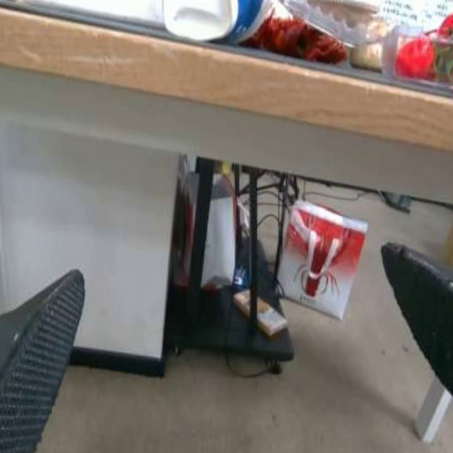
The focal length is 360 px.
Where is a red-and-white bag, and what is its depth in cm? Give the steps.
Location: (323, 260)
Endpoints: (282, 248), (356, 269)
Size in pixels = √((356 - 282)² + (269 - 248)²) = 77 px
Actual size ≈ 28.4 cm
Distance = focal length × actual size / size in pixels = 360 × 28.4 / 77 = 132.8 cm
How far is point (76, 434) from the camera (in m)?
0.861
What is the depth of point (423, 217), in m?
2.709
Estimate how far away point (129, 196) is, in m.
0.878
